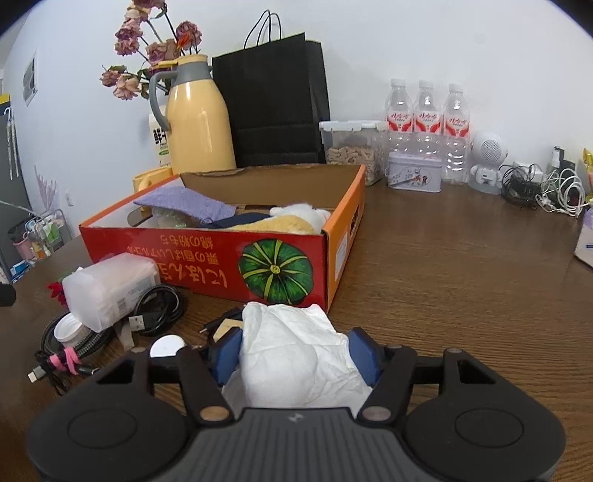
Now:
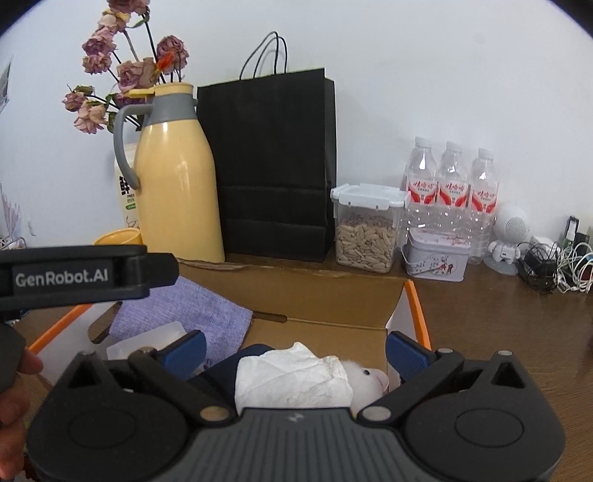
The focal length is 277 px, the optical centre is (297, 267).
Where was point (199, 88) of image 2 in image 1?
[213, 58]
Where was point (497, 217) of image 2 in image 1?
[474, 142]
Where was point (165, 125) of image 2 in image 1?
[187, 84]
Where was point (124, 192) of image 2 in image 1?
[158, 141]
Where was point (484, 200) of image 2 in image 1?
[456, 126]
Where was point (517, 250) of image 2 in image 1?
[499, 173]
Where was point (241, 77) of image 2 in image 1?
[245, 46]
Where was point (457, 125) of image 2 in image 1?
[428, 67]
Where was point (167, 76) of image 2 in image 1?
[186, 51]
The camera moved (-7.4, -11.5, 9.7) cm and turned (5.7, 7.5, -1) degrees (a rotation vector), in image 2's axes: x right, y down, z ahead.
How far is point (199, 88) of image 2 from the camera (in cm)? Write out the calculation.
Match in image 1: (213, 58)
Lens distortion: too large to triangulate
Estimated depth ≈ 42.1 cm
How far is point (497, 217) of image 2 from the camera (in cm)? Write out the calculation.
Match in image 1: (474, 142)
Lens distortion: too large to triangulate
Estimated depth ≈ 42.4 cm
